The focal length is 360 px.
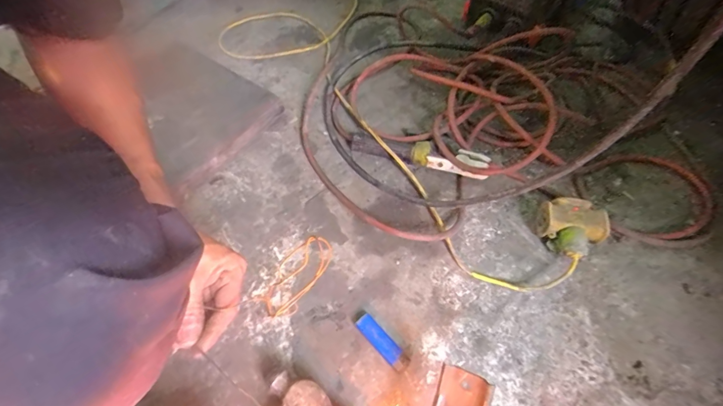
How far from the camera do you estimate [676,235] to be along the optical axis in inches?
21.53

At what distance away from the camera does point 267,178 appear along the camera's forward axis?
60.3 centimetres

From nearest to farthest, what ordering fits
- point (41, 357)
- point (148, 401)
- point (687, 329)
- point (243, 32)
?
point (41, 357) < point (148, 401) < point (687, 329) < point (243, 32)

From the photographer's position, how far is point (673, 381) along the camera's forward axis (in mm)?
450

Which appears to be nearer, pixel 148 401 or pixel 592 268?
pixel 148 401

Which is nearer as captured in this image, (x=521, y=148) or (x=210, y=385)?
(x=210, y=385)

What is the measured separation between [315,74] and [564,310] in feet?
1.977

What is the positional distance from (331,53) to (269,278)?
504 mm

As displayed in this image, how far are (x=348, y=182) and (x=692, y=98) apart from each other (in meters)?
0.597

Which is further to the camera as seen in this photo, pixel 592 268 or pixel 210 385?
pixel 592 268

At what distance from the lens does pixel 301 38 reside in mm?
802

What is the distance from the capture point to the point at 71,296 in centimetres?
12.1

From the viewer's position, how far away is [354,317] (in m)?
0.479

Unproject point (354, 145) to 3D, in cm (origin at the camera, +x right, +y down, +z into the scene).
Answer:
(-1.2, -9.8, 62.1)

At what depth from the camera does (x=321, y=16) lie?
884mm

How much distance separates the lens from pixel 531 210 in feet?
1.903

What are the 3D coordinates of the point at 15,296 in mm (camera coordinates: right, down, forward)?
(-106, 29, 110)

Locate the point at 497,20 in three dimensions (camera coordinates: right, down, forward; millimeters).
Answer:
(287, -387, 771)

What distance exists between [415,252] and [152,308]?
42.2 cm

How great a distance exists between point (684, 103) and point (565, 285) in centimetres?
43.3

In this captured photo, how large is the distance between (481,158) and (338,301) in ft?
1.041

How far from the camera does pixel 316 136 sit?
2.143ft

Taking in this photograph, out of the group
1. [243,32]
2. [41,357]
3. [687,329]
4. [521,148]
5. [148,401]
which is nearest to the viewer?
[41,357]
